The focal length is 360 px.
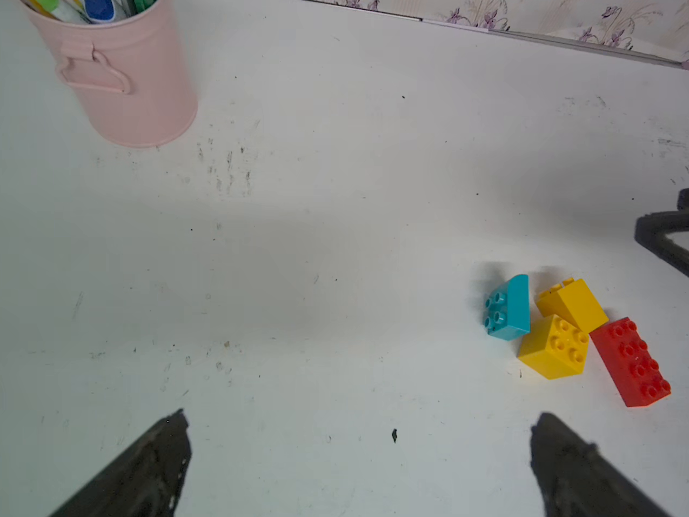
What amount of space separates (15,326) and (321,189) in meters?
0.245

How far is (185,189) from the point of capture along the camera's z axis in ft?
1.061

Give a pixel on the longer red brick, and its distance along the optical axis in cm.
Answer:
(633,360), 31.2 cm

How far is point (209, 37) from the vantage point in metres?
0.395

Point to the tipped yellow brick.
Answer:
(574,301)

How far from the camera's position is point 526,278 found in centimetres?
30.9

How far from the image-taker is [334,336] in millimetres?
298

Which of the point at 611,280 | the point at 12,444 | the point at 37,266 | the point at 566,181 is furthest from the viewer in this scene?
the point at 566,181

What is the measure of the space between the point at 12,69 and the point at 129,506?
426 mm

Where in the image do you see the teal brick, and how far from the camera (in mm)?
(509, 310), 298 mm

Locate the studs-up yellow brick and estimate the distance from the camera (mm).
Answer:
(554,346), 281 mm

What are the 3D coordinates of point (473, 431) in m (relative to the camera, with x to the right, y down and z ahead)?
(0.101, 0.124, 0.288)

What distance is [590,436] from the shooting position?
30.1cm

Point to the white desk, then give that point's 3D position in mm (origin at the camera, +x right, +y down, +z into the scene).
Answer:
(296, 245), at (-41, -12, 321)

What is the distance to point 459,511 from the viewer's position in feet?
0.878

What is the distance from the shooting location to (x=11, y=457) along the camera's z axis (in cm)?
24.1

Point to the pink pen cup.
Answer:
(121, 70)

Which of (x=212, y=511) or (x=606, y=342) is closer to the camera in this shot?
(x=212, y=511)

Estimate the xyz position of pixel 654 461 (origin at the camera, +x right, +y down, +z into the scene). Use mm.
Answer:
(257, 156, 302)

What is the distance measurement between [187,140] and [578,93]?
497mm

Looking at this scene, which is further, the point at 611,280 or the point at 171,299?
the point at 611,280

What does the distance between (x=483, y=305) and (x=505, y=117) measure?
9.31 inches

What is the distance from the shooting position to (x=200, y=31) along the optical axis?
15.58 inches
